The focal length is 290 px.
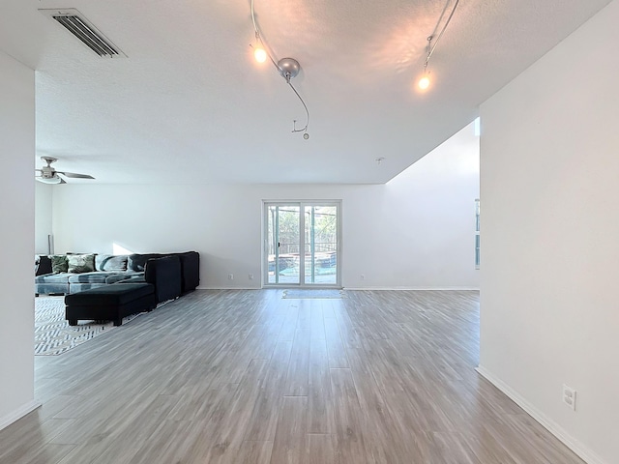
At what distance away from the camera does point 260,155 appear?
4363mm

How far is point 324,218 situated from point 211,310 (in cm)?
333

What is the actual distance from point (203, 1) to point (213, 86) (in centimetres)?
90

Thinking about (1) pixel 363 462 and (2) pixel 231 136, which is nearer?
(1) pixel 363 462

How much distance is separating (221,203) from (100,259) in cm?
292

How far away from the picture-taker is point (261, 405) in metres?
2.21

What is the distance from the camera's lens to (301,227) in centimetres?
704

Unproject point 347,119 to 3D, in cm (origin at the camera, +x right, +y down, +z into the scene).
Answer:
(39, -115, 301)

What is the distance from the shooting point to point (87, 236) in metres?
7.12

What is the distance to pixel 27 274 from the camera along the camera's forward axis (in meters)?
2.12

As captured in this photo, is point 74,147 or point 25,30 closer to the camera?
point 25,30

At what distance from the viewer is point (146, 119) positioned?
119 inches

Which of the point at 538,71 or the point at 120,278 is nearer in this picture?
the point at 538,71

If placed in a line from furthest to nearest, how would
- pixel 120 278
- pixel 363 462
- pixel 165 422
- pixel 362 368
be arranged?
pixel 120 278 → pixel 362 368 → pixel 165 422 → pixel 363 462

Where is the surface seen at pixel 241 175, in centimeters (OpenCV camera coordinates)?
(-136, -113, 588)

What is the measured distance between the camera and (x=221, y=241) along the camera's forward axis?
6.99 m

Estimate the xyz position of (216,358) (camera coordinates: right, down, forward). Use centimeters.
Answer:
(-97, 131, 306)

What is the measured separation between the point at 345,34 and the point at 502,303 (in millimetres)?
2332

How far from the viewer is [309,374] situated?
270cm

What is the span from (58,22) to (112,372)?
2.77 m

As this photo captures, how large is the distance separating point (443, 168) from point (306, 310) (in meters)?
4.54

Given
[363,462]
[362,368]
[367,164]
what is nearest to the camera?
[363,462]

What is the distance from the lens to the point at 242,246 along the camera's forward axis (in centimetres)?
697
